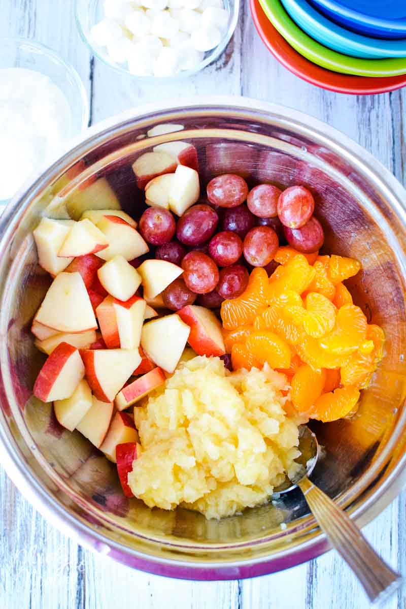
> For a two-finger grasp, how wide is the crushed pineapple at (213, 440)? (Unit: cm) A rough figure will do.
9cm.
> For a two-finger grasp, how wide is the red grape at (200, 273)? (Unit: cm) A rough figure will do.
2cm.
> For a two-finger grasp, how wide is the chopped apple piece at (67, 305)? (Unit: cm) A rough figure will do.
3cm.
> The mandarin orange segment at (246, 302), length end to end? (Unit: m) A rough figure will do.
0.04m.
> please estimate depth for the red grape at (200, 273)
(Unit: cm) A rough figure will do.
45cm.
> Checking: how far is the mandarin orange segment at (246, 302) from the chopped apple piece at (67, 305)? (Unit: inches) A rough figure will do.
4in.
